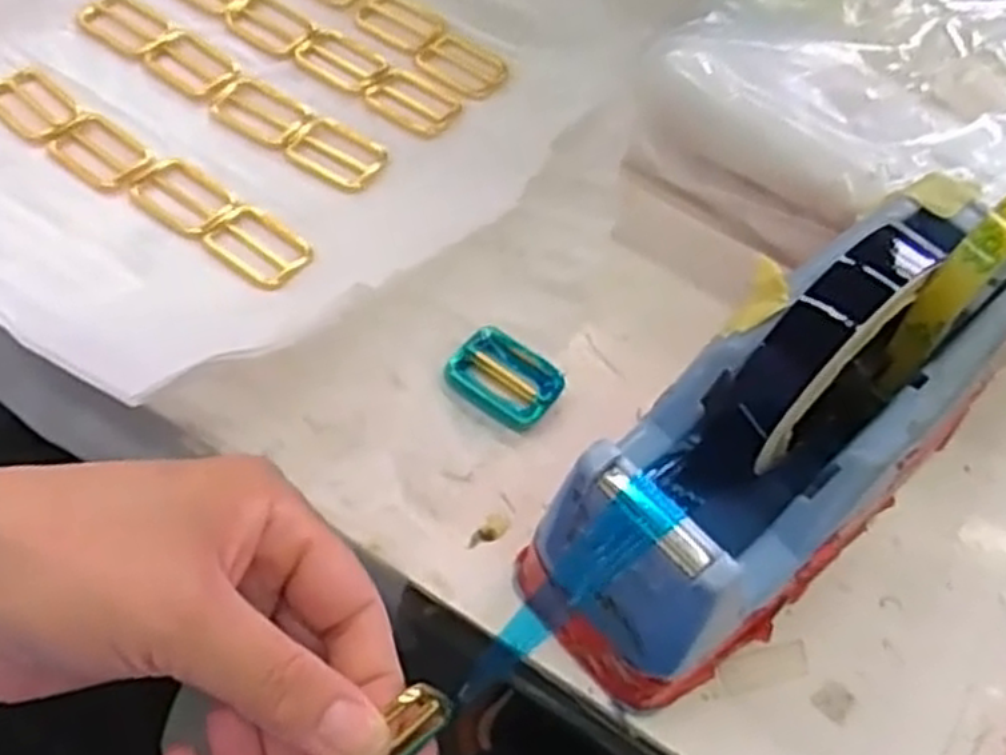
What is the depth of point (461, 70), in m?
0.493
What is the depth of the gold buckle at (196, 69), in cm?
48.0
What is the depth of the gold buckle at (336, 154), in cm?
45.8
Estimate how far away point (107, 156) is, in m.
0.448
